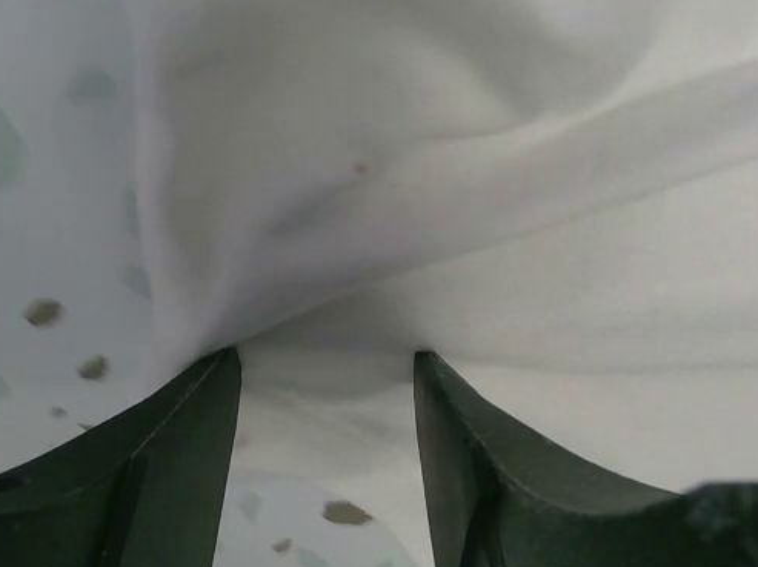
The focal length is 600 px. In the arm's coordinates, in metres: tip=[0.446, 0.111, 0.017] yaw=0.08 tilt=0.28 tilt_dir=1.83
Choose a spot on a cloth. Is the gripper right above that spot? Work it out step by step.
Cloth: pixel (509, 131)
Going straight down, the gripper lands at: (325, 350)
Gap right in the picture ≈ 0.038 m
Gap up in the picture ≈ 0.058 m
Picture right, in the arm's axes = (cos(yaw), sin(yaw)) = (cos(0.08), sin(0.08)) = (0.997, 0.080)
Picture up, in the arm's axes = (-sin(yaw), cos(yaw)) = (-0.080, 0.997)
Move = gap right × picture right + gap up × picture up = 0.038 × (0.997, 0.080) + 0.058 × (-0.080, 0.997) = (0.033, 0.061) m
Goal = tip + move = (0.446, 0.111) + (0.033, 0.061) = (0.479, 0.172) m
Distance to move = √(0.033² + 0.061²) = 0.069 m
Lined up (within 0.02 m)? 0.069 ≥ 0.02, so no
